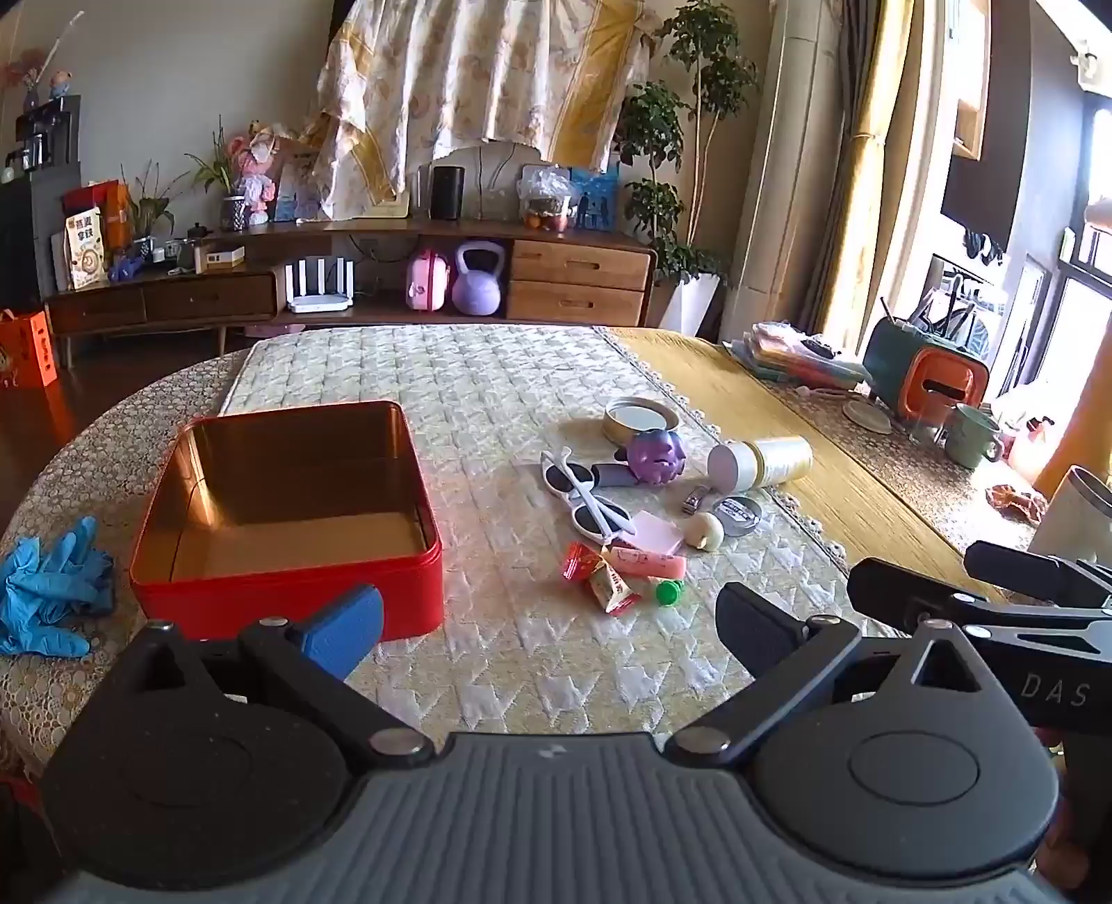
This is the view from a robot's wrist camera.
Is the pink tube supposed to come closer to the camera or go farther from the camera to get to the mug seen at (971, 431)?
farther
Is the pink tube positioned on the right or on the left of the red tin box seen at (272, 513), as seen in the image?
right
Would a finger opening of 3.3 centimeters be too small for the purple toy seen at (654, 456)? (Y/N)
Y
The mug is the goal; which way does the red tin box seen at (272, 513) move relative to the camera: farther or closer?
farther
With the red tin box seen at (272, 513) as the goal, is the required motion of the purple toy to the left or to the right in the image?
left
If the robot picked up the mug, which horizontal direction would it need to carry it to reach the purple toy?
left
